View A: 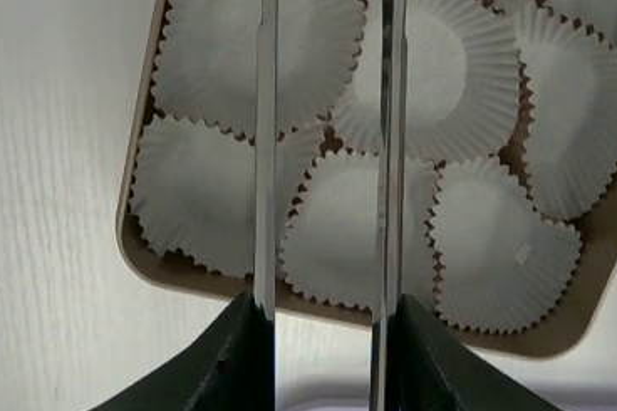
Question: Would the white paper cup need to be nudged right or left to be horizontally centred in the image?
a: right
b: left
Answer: b

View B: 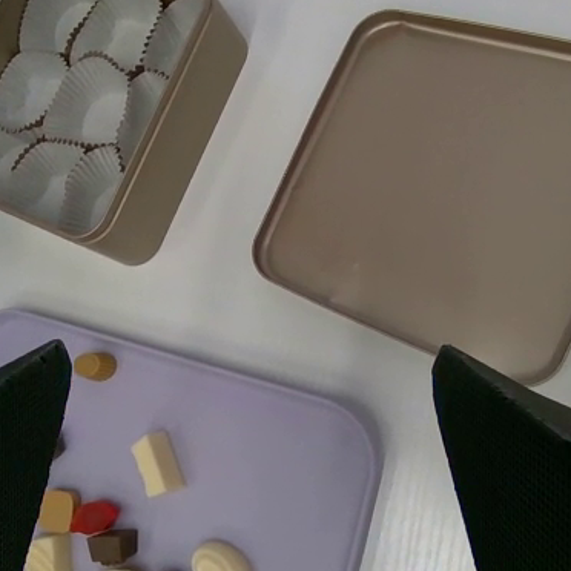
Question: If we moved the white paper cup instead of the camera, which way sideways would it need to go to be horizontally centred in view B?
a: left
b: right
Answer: b

